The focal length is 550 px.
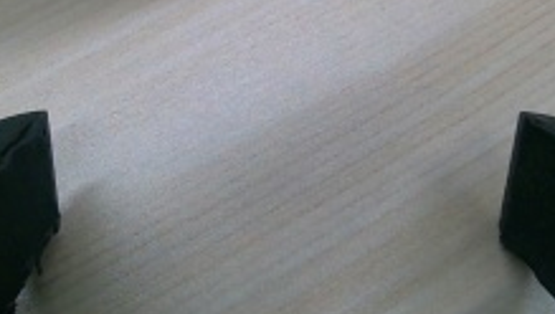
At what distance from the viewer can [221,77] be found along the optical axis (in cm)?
11.5

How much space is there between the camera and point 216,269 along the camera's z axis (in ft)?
0.325

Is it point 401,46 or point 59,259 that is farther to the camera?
point 401,46

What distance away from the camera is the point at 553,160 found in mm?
82

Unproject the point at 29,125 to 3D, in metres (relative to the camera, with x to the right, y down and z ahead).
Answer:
(-0.038, -0.005, 0.081)

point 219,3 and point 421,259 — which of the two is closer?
point 421,259

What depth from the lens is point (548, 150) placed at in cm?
8.3

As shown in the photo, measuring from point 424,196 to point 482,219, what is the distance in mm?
11

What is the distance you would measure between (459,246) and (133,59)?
0.075 metres

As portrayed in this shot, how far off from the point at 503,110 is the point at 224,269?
65 millimetres

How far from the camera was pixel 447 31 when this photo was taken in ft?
0.404

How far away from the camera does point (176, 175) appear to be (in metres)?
0.106

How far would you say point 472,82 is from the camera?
11.8cm

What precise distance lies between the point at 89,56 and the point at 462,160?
0.261ft

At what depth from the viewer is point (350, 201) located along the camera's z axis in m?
0.106

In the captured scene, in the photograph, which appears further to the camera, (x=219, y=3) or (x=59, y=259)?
(x=219, y=3)

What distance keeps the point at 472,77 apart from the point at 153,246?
0.074 metres

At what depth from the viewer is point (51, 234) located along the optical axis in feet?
0.318

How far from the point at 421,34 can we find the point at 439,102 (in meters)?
0.017

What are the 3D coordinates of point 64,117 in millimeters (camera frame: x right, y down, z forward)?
(-44, -8, 109)

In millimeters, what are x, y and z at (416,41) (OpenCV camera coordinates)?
(30, -25, 122)
